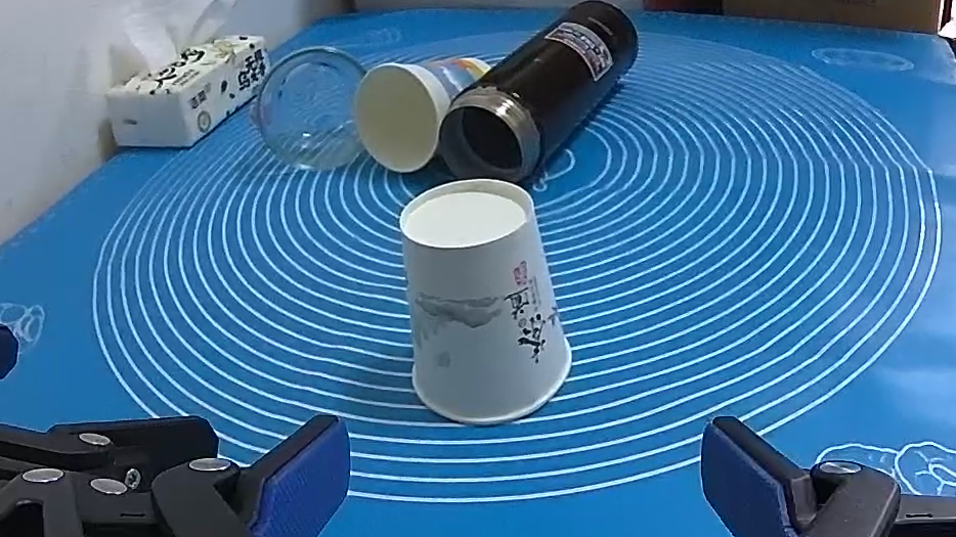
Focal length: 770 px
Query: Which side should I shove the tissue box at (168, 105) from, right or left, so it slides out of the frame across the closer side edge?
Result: right
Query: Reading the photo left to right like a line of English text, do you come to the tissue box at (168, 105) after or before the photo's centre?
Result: before
